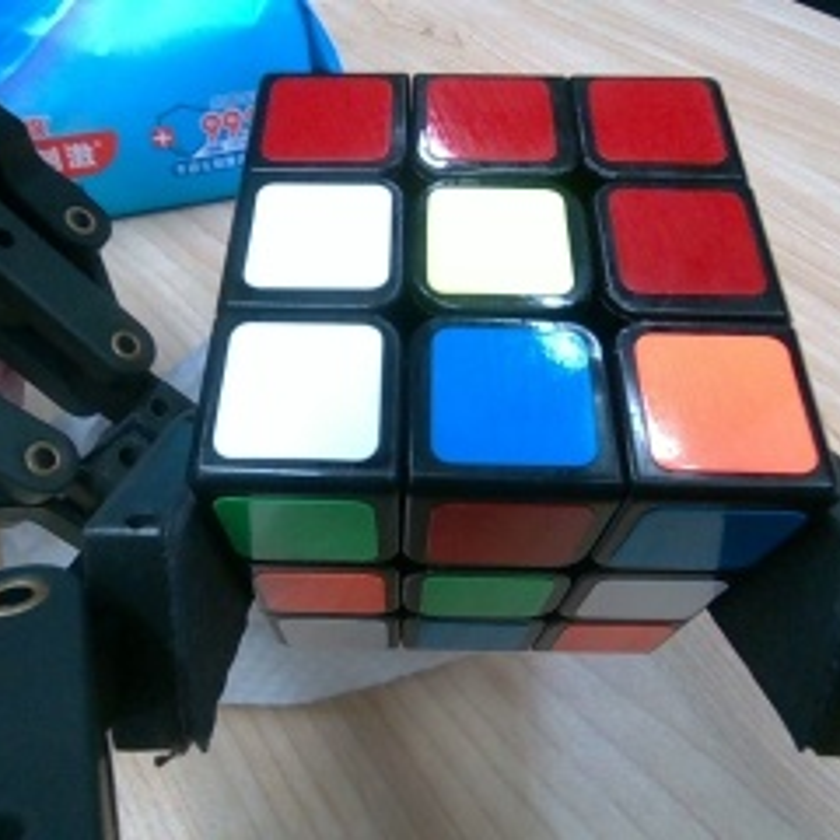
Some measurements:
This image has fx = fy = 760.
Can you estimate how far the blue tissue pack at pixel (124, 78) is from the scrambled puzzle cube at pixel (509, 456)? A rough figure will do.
Estimated: 20 cm.
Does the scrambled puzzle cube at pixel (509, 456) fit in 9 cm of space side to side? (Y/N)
Y.
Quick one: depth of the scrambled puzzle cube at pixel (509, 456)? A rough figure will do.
Close to 6 cm.
